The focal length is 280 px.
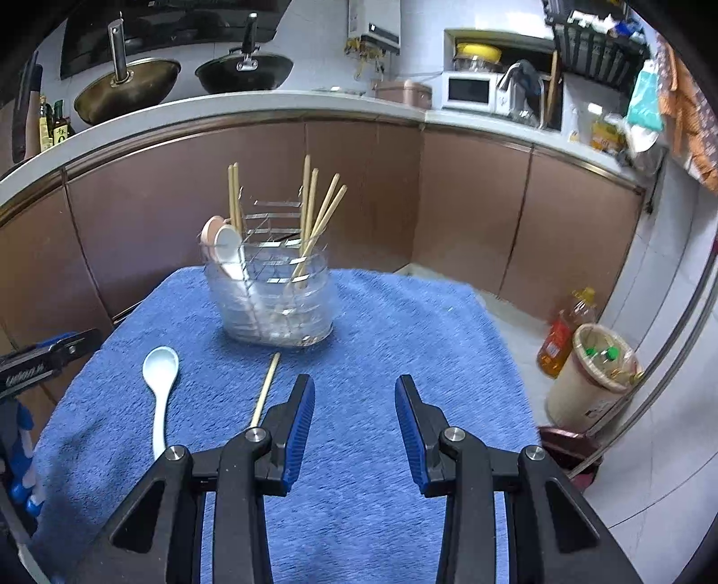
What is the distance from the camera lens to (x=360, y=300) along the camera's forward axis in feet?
1.306

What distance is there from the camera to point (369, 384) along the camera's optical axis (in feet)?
0.922

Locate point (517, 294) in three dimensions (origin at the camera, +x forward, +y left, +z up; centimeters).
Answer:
(99.0, -66.6, 7.5)

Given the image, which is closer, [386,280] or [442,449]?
[442,449]

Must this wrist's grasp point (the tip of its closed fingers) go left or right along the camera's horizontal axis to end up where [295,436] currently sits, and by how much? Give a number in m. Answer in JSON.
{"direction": "left", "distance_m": 0.020}

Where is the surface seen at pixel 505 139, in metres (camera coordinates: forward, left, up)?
(0.732, -0.535, 0.618)

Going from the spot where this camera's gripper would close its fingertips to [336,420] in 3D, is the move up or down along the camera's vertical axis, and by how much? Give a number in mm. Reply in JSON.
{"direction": "down", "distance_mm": 64}

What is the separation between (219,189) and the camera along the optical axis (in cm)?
49.6

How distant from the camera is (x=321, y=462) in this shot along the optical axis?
211mm

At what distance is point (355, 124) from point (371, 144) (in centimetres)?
10.5

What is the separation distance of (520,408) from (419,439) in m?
0.240

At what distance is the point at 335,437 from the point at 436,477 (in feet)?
0.607

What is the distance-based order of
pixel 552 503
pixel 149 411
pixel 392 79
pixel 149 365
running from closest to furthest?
1. pixel 552 503
2. pixel 149 411
3. pixel 149 365
4. pixel 392 79

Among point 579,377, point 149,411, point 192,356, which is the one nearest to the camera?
point 149,411

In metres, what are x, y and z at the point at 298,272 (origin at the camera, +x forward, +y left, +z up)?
(0.268, 0.055, 0.040)

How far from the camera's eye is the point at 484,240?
3.270 feet

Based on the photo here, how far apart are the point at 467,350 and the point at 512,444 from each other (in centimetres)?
13.4

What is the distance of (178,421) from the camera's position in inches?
9.00

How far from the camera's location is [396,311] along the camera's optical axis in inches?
14.94

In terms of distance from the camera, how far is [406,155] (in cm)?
92.1

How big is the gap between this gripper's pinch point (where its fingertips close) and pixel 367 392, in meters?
0.151

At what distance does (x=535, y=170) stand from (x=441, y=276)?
651 millimetres

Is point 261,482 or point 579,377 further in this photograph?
point 579,377

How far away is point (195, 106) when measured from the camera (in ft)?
1.147

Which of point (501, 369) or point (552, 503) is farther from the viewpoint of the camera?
point (501, 369)

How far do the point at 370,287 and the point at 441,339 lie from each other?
5.63 inches

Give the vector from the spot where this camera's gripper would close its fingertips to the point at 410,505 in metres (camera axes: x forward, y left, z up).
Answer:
(0.050, -0.043, -0.117)
